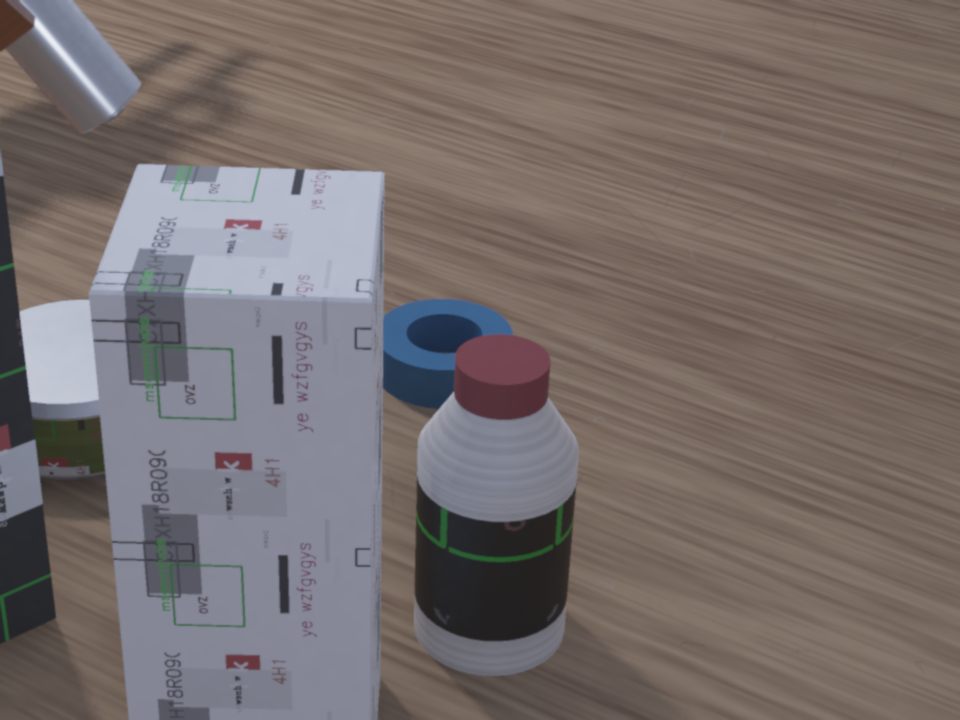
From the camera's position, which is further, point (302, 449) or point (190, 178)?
point (190, 178)

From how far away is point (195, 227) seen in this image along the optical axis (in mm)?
448

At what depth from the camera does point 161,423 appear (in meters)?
0.44

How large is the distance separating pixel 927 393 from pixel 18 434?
386 millimetres

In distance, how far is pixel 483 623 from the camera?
569mm

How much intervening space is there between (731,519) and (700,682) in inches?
3.67

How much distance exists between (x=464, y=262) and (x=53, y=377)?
0.23 m

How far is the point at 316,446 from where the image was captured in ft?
1.45

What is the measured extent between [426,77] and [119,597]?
591 mm

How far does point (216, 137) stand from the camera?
3.051 feet

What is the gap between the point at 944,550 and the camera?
648 millimetres

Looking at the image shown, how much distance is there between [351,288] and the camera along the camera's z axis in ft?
1.39

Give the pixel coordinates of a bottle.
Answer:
(494, 513)

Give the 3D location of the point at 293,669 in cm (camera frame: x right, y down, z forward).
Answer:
(-5.2, 8.6, 48.2)

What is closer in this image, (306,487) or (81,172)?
(306,487)

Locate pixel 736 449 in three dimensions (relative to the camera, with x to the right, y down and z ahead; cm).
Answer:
(10.3, 3.6, 69.9)

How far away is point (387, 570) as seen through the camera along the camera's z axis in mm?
626

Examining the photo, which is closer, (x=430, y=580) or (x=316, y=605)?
(x=316, y=605)
